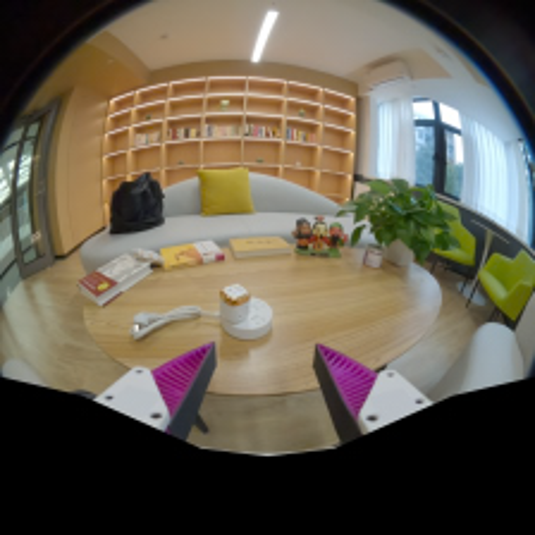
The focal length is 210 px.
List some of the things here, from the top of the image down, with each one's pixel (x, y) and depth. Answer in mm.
wooden bookshelf: [290, 130], 2592 mm
yellow pillow: [228, 189], 1447 mm
grey sofa: [280, 204], 1651 mm
black backpack: [137, 206], 991 mm
green potted plant: [397, 213], 578 mm
colorful figurine: [302, 232], 720 mm
colorful figurine: [321, 235], 730 mm
colorful figurine: [337, 237], 725 mm
yellow book: [261, 244], 743 mm
yellow book: [197, 251], 675 mm
small jar: [373, 254], 665 mm
red and white book: [106, 283], 420 mm
small jar: [235, 302], 337 mm
white round power strip: [259, 321], 376 mm

